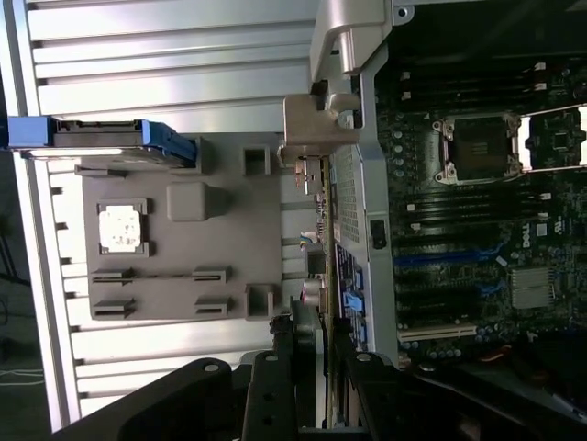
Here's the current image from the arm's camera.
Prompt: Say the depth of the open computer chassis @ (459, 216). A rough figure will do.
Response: 393 millimeters.

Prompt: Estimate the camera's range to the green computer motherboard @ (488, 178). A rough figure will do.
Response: 391 millimeters.

